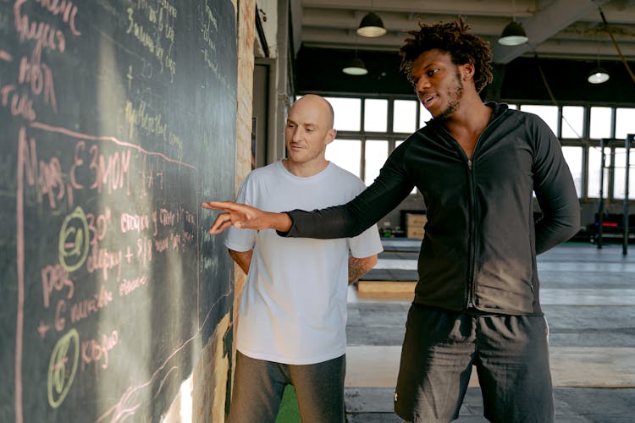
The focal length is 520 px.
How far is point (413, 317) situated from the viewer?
161cm

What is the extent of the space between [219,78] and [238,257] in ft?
2.12

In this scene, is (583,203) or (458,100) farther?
(583,203)

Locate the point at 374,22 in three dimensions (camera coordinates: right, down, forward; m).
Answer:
(0.85, -2.83, 7.77)

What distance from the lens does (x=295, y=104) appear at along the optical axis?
170cm

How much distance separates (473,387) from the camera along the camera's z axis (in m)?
3.32

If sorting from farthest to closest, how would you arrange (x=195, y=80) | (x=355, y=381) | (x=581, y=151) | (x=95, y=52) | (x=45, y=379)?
(x=581, y=151)
(x=355, y=381)
(x=195, y=80)
(x=95, y=52)
(x=45, y=379)

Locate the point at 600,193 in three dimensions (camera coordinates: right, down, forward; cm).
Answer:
(639, -41, 1172)

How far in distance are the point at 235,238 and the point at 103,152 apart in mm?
972

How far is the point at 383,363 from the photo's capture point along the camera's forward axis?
3.72m

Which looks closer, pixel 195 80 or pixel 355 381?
pixel 195 80

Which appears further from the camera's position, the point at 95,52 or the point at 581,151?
the point at 581,151

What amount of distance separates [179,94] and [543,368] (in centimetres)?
125

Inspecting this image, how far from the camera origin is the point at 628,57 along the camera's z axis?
13078 millimetres

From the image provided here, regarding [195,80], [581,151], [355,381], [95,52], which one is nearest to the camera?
[95,52]

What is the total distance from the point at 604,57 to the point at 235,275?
45.1ft

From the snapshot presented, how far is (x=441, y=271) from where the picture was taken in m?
1.54

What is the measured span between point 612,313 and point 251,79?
4573 millimetres

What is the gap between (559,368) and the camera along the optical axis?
12.1ft

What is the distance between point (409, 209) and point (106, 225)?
13.3 metres

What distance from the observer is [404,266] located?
25.5 feet

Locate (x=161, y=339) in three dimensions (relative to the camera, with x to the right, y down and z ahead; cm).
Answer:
(-37, 30, 122)

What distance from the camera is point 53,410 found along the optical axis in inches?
28.4
